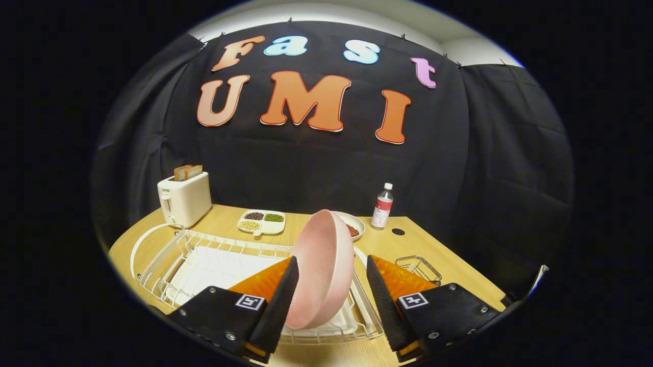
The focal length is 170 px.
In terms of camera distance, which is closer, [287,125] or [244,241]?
[244,241]

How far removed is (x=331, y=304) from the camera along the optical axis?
0.323 feet

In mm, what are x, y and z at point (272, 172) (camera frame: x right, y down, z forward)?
(-237, -86, 655)

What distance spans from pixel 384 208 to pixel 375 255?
195 mm

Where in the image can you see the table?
(459, 275)

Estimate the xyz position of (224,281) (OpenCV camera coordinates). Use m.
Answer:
(-0.205, 0.203, 0.229)

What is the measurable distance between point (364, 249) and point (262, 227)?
0.313m

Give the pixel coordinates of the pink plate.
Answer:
[321, 270]

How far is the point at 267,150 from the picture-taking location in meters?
0.627

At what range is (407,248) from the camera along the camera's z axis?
1.463 ft

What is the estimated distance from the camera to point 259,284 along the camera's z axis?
0.087 metres

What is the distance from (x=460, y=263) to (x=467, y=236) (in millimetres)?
499

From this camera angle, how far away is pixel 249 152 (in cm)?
62.2

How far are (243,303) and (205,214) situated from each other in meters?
0.602

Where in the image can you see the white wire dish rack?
(204, 255)

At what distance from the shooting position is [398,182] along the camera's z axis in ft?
2.375

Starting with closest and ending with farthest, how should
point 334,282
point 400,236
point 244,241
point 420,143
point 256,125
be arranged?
point 334,282 < point 244,241 < point 400,236 < point 256,125 < point 420,143

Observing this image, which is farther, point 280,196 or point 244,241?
point 280,196

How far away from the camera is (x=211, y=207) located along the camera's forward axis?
56.3cm

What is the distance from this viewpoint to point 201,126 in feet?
1.820
